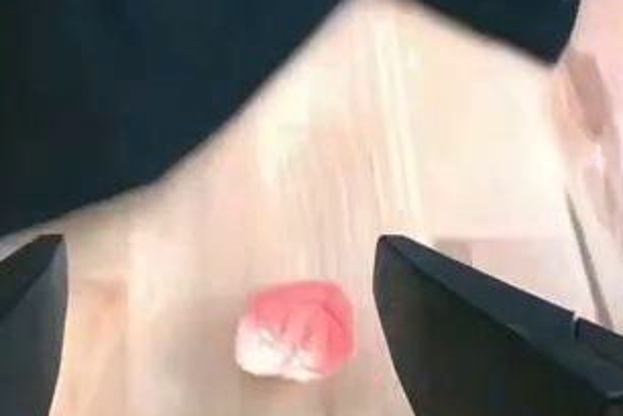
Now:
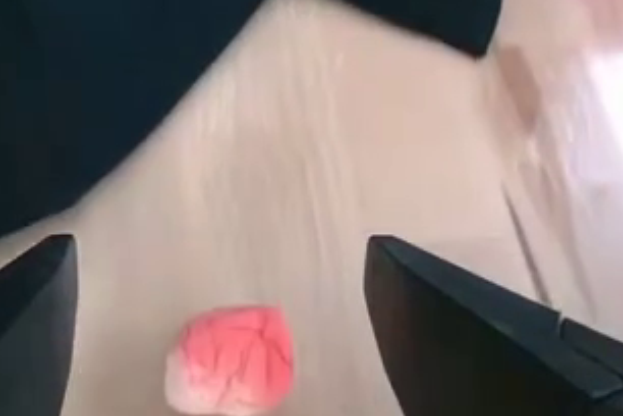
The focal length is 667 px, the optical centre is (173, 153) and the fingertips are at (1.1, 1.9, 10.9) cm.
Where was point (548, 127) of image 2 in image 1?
[615, 135]
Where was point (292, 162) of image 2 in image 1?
[362, 152]
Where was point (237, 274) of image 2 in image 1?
[305, 251]
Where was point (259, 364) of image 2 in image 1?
[321, 334]
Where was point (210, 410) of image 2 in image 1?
[276, 372]
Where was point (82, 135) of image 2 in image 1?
[169, 116]
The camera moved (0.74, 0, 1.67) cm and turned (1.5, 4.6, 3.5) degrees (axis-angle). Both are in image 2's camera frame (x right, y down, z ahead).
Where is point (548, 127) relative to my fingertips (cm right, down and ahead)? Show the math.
Same point in image 1: (615, 135)
Lens distortion: small
Corrected for the turn = (615, 135) rotated by (-1.5, -4.6, -3.5) degrees = (540, 129)
Shift in x = 540 − 548 = -8 px, too small to triangulate
Estimated depth ≈ 20.3 cm
Right of the camera = (x − centre x) × depth / focal length = (548 − 173) × 20.3 / 667 = 11.4 cm
Down from the camera = (y − centre y) × depth / focal length = (127 − 153) × 20.3 / 667 = -0.8 cm
Offset = (right, down, depth) − fingertips = (11.4, -0.8, 20.3) − (1.1, 1.9, 10.9) = (10.3, -2.7, 9.4) cm
Is that point where the fingertips would close? no
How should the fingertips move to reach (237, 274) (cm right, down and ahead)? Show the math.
Same point in image 1: (305, 251)
Lens distortion: small
Corrected for the turn = (305, 251) rotated by (-1.5, -4.6, -3.5) degrees = (257, 261)
Shift in x = 257 − 237 = 20 px
Pixels from centre = 257 − 173 = 84 px
Depth = (focal length × move right − pixels from centre × move ahead) / shift = (667 × 0.74 − 84 × 1.67) / 20 = (493.58 − 140.28) / 20 = 353.3 / 20 = 17.7 cm
Right of the camera = (x − centre x) × depth / focal length = (237 − 173) × 17.7 / 667 = 1.7 cm
Down from the camera = (y − centre y) × depth / focal length = (274 − 153) × 17.7 / 667 = 3.2 cm
Offset = (right, down, depth) − fingertips = (1.7, 3.2, 17.7) − (1.1, 1.9, 10.9) = (0.6, 1.3, 6.8) cm
Is that point where the fingertips would close? no
